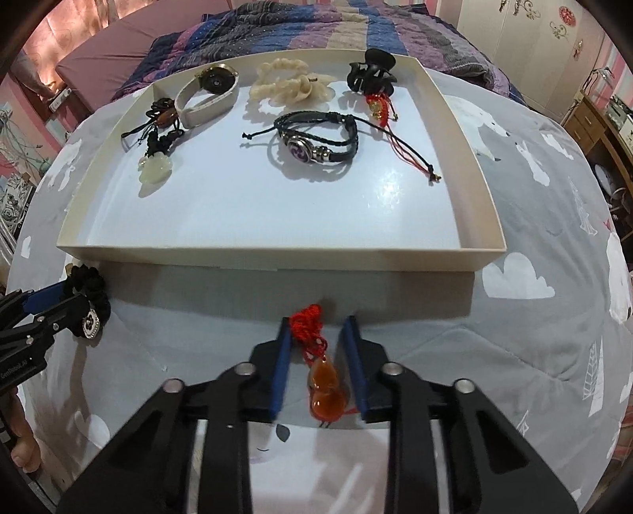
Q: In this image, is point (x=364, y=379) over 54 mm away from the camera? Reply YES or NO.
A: YES
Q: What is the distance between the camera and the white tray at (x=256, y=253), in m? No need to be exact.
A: About 0.11 m.
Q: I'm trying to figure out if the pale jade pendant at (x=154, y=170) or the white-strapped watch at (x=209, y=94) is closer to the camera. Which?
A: The pale jade pendant is the nearer one.
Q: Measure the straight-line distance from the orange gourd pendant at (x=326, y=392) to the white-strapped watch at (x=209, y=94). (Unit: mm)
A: Roughly 311 mm in a straight line.
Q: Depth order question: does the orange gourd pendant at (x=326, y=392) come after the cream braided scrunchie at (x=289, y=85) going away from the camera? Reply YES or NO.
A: NO
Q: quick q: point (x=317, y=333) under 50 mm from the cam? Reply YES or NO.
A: NO
